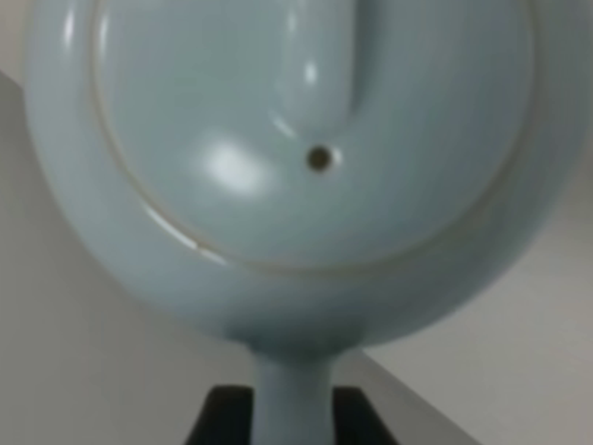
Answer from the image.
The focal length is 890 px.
Tell me the distance from the camera to the spot at pixel (125, 397). Tell me briefly.
40.2 cm from the camera.
Tell me the distance between the spot at pixel (35, 412) and the spot at pixel (125, 397). Answer in a sentence.
It's about 3.9 cm.
Measure the spot at pixel (554, 344) to the spot at pixel (37, 284), straight line. Tell me briefly.
approx 23.4 cm
Need depth of the spot at pixel (467, 419) from the camera. Tell me briefly.
Close to 40.8 cm.
Next, the distance between the spot at pixel (2, 191) and the spot at pixel (60, 265). Tell me briefly.
~5.0 cm
between the spot at pixel (554, 344) and the spot at pixel (37, 284) which is further from camera
Answer in a sentence.
It's the spot at pixel (37, 284).
